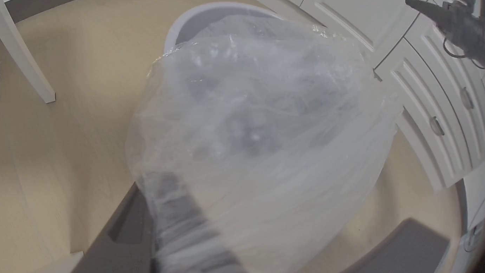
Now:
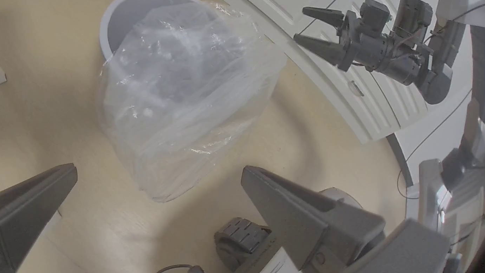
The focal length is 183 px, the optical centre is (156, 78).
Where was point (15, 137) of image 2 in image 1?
[53, 163]
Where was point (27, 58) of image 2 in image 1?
[80, 80]
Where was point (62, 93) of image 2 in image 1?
[113, 123]
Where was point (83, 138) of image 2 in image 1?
[129, 178]
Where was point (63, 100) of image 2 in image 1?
[113, 130]
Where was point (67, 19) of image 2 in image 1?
[126, 43]
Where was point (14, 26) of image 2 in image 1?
[71, 46]
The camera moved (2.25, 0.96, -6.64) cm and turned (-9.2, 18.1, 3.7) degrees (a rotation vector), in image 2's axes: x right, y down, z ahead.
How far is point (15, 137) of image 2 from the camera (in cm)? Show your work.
Match in image 1: (53, 163)
Lens distortion: too large to triangulate
Depth ~ 32.4 cm
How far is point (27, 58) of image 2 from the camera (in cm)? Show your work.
Match in image 1: (80, 80)
Lens distortion: too large to triangulate
Depth ~ 42.1 cm
